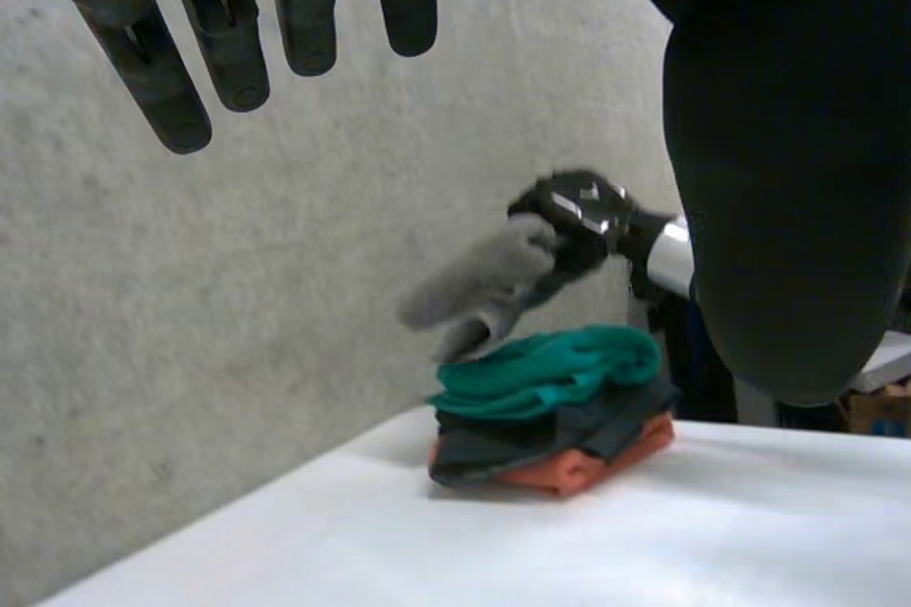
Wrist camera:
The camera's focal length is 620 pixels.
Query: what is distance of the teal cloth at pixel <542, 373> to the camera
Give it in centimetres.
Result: approx. 61 cm
